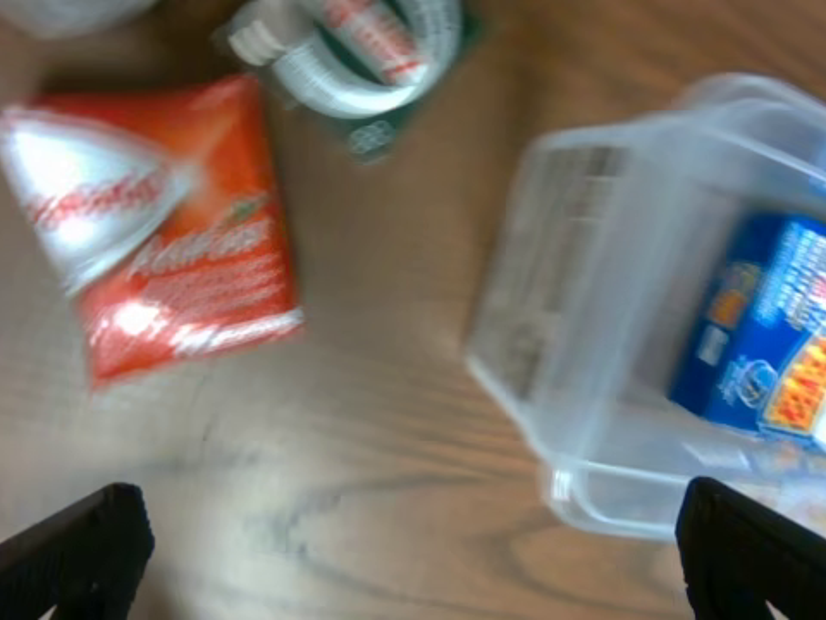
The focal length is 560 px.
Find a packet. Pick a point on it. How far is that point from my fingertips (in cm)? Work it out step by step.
Where the fingertips would meet: pixel (396, 509), depth ~ 9.5 cm
Packet: pixel (141, 171), depth ~ 16.2 cm
Forward = object depth - fingertip depth = 16.2 - 9.5 = 6.7 cm
Right of the fingertips ~ -7.5 cm
Down from the fingertips ~ -7.5 cm
Straight-line distance = sqrt(forward**2 + right**2 + down**2) = sqrt(6.7**2 + (-7.5)**2 + (-7.5)**2) = 12.5 cm
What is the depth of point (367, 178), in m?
0.22
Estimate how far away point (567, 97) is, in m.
0.23
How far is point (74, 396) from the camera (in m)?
0.21
